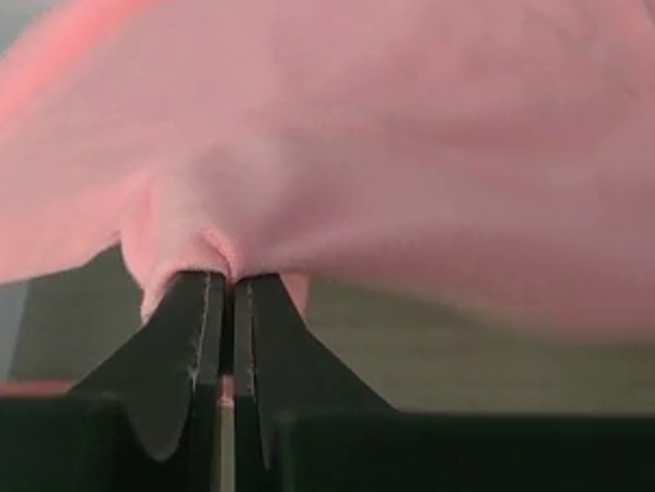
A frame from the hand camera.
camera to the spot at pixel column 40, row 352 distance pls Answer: about 35.4 inches
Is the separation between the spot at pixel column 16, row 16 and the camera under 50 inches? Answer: yep
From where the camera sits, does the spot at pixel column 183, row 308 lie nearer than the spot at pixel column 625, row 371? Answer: yep
